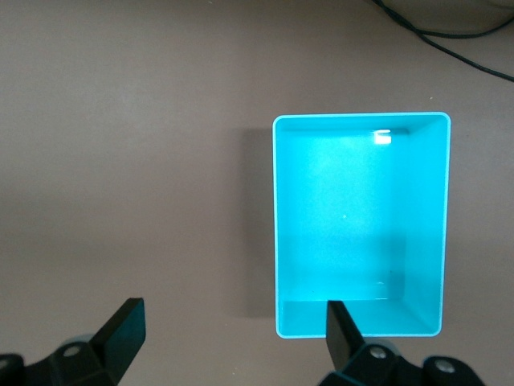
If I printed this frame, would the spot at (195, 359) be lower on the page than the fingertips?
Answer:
yes
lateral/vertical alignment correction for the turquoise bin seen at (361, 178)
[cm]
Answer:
right by 18.9 cm, then up by 4.3 cm
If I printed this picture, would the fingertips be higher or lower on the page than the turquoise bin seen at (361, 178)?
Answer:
lower
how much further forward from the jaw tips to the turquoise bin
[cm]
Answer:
approx. 36.8 cm
